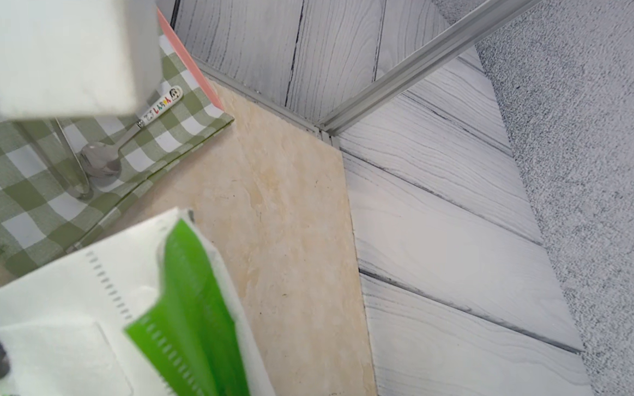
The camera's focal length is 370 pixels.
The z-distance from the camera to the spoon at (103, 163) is 31.8 cm.
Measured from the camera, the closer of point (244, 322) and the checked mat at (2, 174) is point (244, 322).
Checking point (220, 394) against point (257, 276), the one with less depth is point (220, 394).
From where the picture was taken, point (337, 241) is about 58.3 cm away.
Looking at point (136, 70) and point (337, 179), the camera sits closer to point (136, 70).
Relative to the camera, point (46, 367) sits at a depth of 10.3 cm.
